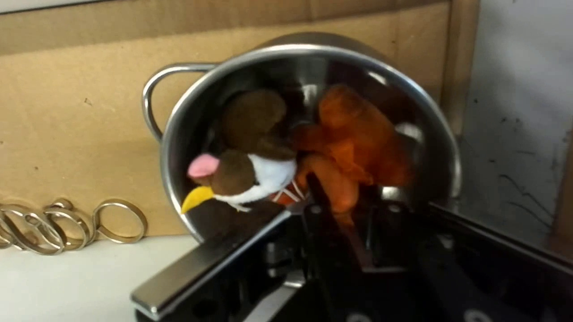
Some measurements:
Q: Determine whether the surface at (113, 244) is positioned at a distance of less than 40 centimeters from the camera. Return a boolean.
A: True
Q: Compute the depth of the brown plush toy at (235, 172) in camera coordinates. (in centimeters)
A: The camera is 13.7 centimeters from the brown plush toy at (235, 172).
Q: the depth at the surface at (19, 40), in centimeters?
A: The depth is 17.4 centimeters.
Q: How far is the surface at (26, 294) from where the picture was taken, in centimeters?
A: Roughly 18.5 centimeters.
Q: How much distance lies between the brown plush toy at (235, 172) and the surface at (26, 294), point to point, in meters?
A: Around 0.152 meters, point to point.
